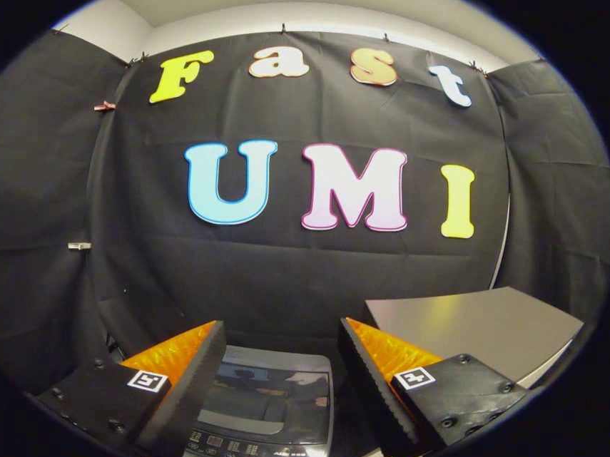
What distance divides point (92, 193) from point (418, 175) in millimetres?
1342

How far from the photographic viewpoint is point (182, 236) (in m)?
0.74

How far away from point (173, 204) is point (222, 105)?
0.48 m

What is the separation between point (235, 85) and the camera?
2.421 ft

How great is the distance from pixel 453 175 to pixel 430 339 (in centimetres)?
76.7

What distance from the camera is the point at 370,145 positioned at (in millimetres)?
755

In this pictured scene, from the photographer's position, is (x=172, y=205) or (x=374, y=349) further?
(x=172, y=205)

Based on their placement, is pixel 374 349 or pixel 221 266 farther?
pixel 221 266

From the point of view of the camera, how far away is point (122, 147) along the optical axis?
0.73 m

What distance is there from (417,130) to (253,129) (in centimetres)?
61.9

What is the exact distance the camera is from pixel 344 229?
75.6 centimetres

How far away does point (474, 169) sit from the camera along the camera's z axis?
752 mm

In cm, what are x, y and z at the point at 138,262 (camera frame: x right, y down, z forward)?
(-65.3, 15.1, 74.2)

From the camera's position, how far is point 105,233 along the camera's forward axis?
73.4 cm

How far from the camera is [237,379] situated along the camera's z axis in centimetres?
37.9

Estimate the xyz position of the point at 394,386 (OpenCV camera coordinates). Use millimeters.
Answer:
(37, 71, 67)

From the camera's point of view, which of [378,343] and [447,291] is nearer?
[378,343]

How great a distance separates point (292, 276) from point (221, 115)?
722 millimetres

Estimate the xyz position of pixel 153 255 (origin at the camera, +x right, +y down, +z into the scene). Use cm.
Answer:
(-56.8, 11.7, 74.0)

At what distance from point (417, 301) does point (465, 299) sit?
0.11 meters
